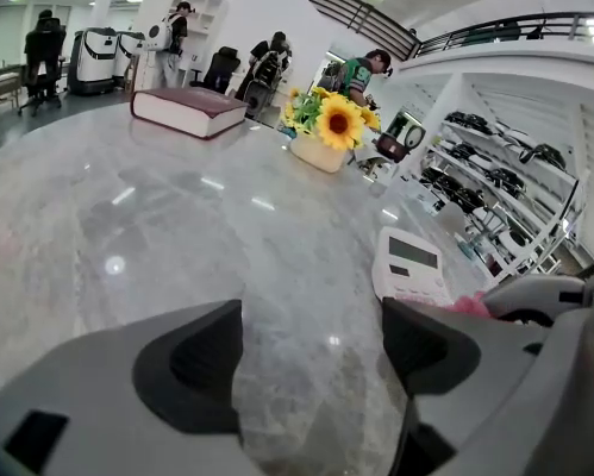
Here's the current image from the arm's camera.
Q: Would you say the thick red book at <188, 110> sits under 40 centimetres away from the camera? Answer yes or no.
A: Yes.
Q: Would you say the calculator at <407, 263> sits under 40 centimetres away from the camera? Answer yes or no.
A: Yes.
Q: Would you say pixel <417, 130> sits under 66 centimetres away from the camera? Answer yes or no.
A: No.
